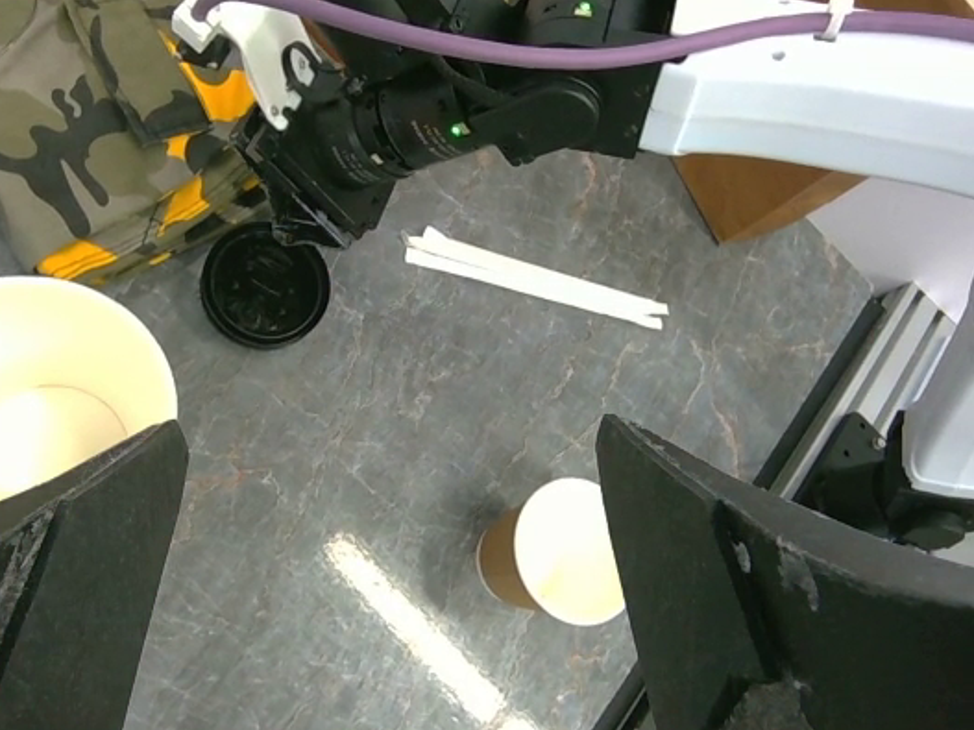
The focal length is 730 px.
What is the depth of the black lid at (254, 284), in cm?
51.7
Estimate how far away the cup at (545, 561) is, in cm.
42.3
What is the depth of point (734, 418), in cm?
64.1
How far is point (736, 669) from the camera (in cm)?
8.9
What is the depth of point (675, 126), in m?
0.308
